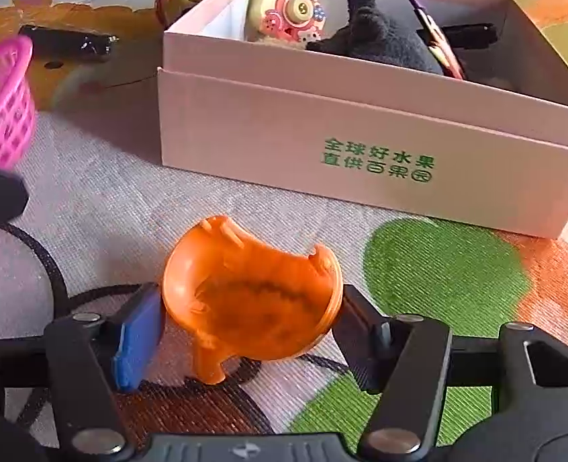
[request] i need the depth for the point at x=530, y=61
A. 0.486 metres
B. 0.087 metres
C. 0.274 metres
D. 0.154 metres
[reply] C.
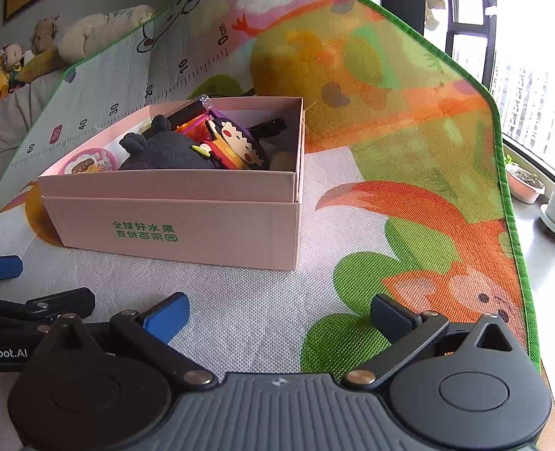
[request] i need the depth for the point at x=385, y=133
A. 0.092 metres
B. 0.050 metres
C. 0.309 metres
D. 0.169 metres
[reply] C.
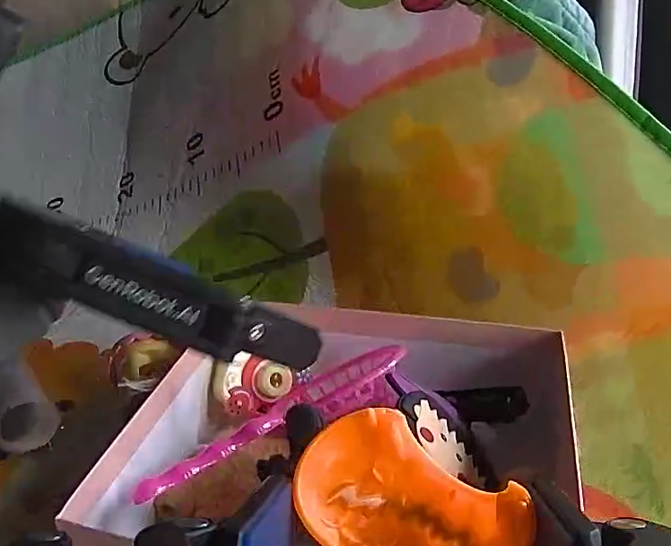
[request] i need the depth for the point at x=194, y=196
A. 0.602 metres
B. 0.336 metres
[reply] A.
